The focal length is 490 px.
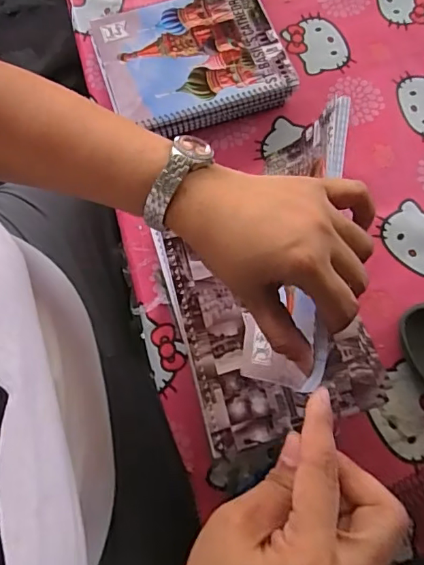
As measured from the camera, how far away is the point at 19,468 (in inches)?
9.83

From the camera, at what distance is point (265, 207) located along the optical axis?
296 mm

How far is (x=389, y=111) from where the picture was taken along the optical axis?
56.5 cm

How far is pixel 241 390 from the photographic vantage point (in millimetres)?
450

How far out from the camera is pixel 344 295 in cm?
29.4

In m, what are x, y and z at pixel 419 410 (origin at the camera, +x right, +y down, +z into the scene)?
(0.192, 0.105, 0.530)

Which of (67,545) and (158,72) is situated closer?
(67,545)

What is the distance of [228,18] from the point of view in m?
0.507

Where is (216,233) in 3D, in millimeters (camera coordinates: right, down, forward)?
(2, -33, 295)

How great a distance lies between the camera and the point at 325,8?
1.878 feet

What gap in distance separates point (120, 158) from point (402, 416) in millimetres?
377

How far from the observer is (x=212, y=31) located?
504 mm

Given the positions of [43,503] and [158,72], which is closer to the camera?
[43,503]

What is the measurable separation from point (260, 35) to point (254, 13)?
0.033 metres

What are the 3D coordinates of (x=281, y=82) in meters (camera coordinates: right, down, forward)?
(0.077, -0.222, 0.505)

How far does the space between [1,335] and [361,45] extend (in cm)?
53.3

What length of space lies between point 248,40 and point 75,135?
303 mm

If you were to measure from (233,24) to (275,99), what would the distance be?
103 mm

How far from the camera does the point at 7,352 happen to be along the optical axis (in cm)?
25.6
